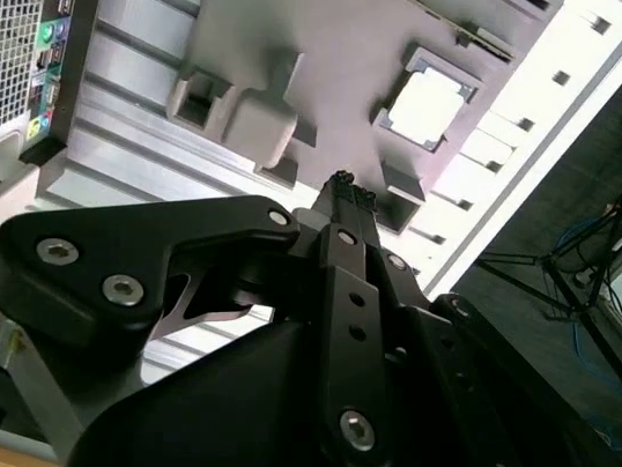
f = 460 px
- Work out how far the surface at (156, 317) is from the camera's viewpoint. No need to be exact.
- 3 in, roughly.
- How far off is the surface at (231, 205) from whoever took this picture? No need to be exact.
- About 4 in.
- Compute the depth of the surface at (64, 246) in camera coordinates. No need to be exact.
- That's 3 in.
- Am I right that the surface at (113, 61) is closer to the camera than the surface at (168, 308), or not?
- no
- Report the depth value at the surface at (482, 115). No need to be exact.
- I'd estimate 14 in.
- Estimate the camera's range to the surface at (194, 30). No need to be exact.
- 13 in from the camera.
